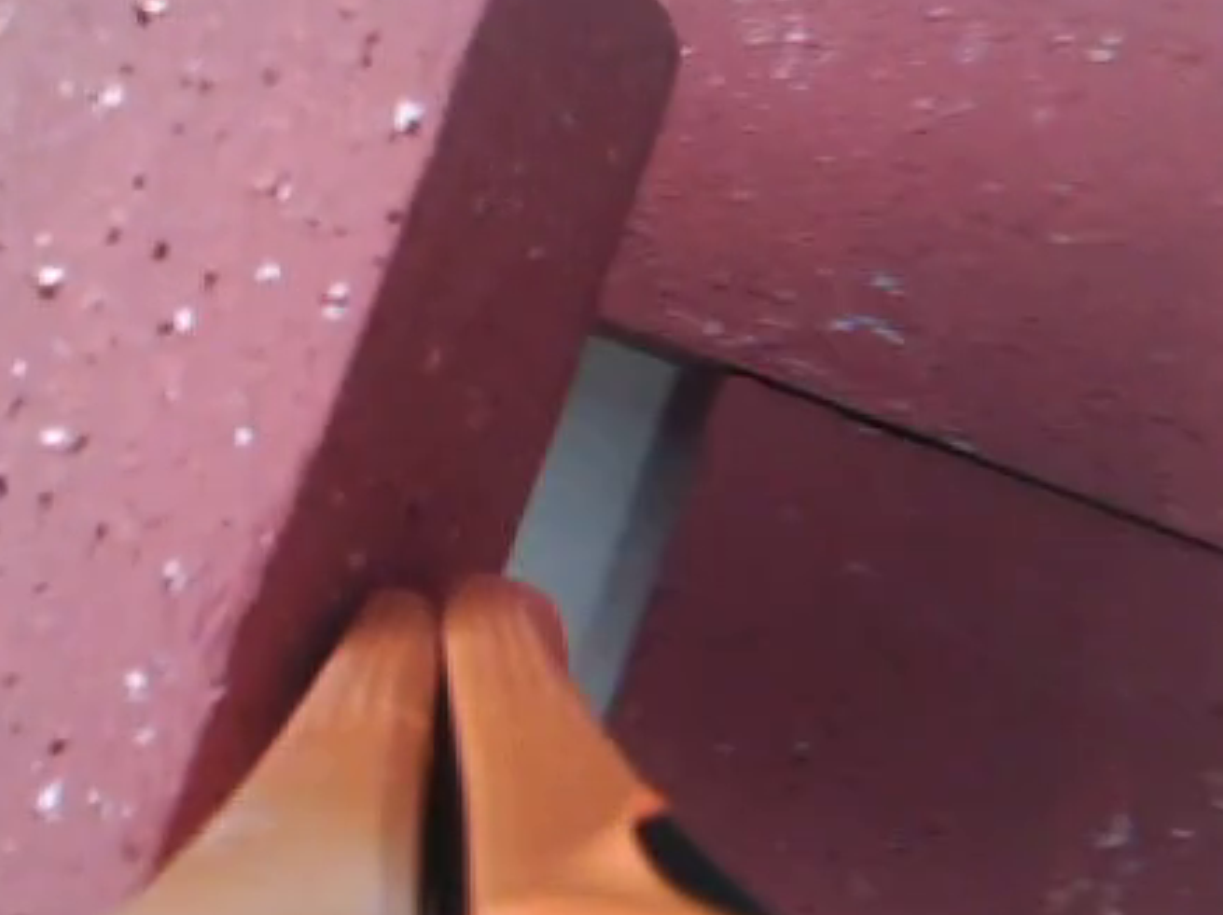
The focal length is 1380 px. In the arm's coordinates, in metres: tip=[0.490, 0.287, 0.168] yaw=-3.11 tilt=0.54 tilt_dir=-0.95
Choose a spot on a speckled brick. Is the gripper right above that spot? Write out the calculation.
Speckled brick: at (1011, 737)
Where the gripper would land: (673, 565)
Error right in the picture ≈ 0.056 m
Error up in the picture ≈ -0.025 m
Picture right, in the arm's axes = (cos(yaw), sin(yaw)) = (cos(-3.11), sin(-3.11)) = (-1.000, -0.032)
Picture up, in the arm's axes = (-sin(yaw), cos(yaw)) = (0.032, -1.000)
Move = error right · picture right + error up · picture up = 0.056 · (-1.000, -0.032) + (-0.025) · (0.032, -1.000) = (-0.057, 0.023) m
Goal = tip + move = (0.490, 0.287) + (-0.057, 0.023) = (0.433, 0.310) m
Length of the move = √((-0.057)² + 0.023²) = 0.061 m
Lined up (within 0.02 m)? 0.061 ≥ 0.02, so no
